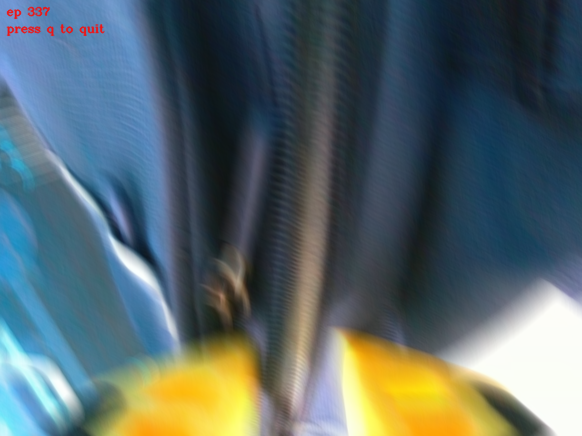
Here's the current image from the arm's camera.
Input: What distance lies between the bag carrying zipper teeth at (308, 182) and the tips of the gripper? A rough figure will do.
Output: 0.05 m.
